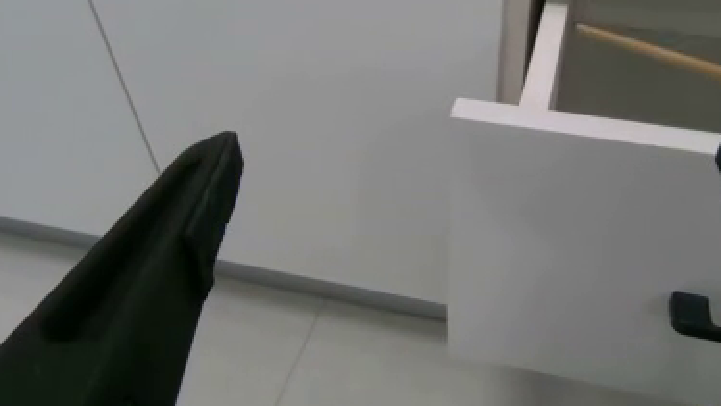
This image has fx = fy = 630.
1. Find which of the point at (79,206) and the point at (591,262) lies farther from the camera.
the point at (79,206)
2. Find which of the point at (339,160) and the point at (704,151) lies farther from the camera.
the point at (339,160)
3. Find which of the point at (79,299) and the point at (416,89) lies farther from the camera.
the point at (416,89)
